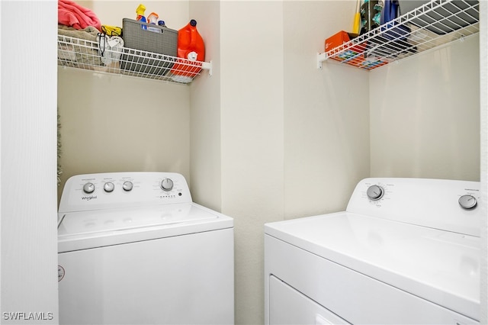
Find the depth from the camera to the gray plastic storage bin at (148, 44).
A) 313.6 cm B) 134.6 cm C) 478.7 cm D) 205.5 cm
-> B)
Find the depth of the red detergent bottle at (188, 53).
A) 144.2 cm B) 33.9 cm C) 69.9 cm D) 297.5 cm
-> A)
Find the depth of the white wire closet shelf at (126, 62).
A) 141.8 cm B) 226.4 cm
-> A)
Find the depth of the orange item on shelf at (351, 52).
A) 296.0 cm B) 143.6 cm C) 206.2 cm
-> B)
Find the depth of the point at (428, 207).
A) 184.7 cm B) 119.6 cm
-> B)
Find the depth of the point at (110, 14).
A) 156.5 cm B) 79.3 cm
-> A)
